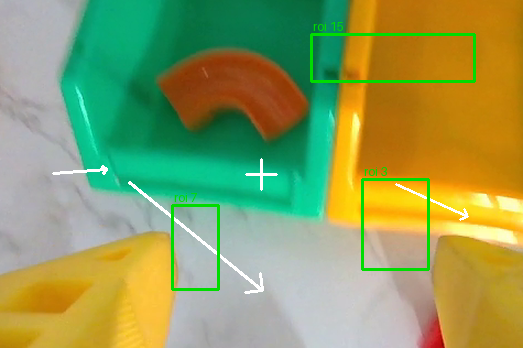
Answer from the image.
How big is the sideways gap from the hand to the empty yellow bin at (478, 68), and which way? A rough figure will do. Estimate: 105 mm right.
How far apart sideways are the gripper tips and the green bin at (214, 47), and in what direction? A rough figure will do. About 59 mm left, I think.
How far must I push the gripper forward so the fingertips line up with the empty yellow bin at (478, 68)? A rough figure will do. Looks like 178 mm.
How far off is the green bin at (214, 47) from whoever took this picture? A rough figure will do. I'd estimate 273 mm.
